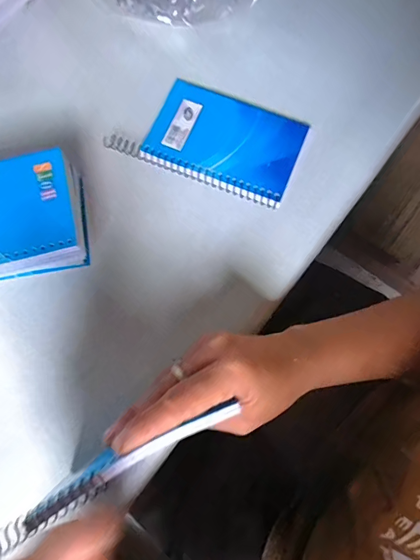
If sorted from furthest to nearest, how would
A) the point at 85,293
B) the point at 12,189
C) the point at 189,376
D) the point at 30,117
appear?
the point at 30,117 > the point at 85,293 > the point at 12,189 > the point at 189,376

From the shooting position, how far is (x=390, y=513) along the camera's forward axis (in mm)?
240

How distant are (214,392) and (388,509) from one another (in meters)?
0.13

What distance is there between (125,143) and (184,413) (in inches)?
9.49

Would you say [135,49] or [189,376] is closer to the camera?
[189,376]

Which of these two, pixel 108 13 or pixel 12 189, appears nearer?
pixel 12 189

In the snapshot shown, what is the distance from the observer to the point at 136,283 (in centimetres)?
32.3

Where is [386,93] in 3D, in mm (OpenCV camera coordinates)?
(332, -351, 746)

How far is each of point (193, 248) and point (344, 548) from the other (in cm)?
23.6

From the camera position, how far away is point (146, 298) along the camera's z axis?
12.62 inches

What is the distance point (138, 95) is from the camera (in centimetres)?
37.1

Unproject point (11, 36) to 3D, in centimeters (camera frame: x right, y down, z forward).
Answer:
(-19.2, -23.6, 38.4)

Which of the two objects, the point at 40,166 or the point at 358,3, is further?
the point at 358,3

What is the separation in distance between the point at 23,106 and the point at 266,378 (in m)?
0.33

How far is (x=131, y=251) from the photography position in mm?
328

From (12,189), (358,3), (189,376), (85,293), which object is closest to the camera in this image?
(189,376)

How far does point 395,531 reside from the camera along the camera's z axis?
0.22 metres

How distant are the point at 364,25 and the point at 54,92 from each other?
512 millimetres

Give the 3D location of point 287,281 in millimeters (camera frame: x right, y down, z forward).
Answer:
(64, 1, 323)

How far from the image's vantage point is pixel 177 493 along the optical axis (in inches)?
15.05

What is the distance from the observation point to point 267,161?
0.34m

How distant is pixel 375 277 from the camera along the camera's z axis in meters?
1.15

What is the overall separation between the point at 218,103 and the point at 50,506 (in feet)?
1.07
